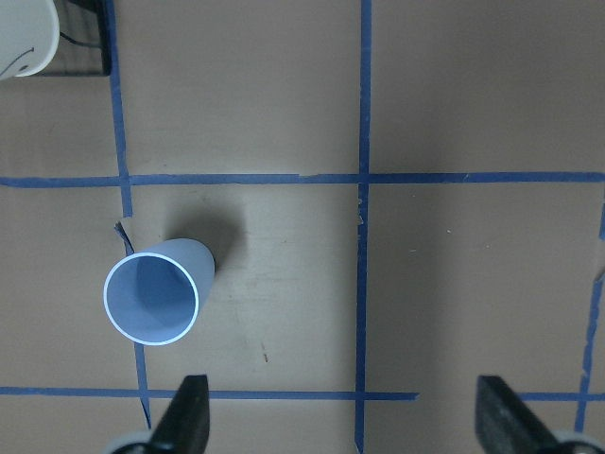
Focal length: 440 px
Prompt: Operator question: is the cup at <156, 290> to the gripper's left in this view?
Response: Yes.

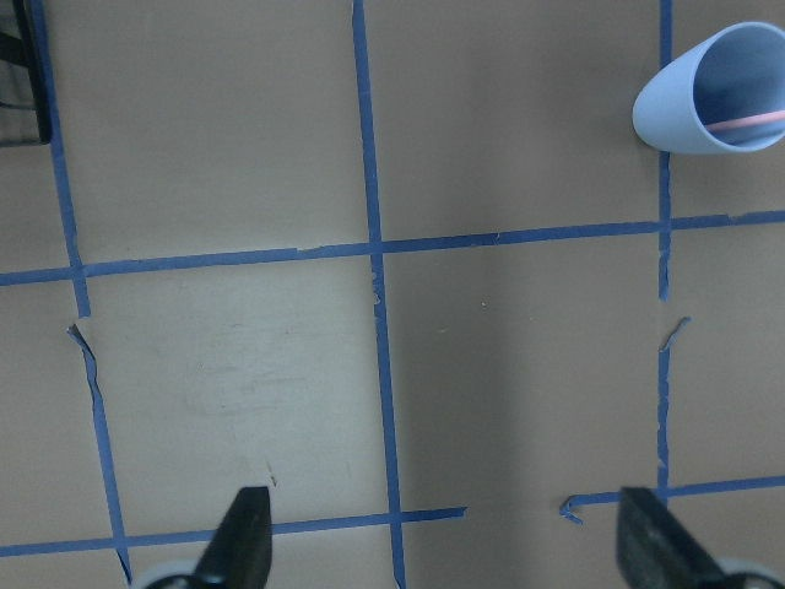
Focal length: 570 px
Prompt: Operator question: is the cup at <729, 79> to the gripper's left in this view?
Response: No.

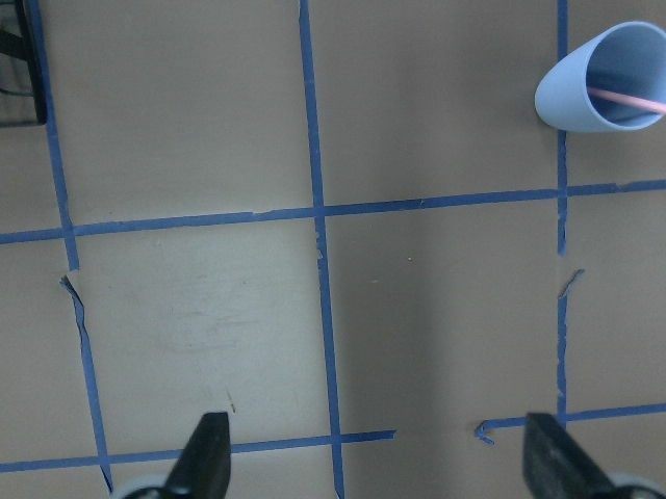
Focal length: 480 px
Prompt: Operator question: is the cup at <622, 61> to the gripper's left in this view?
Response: No.

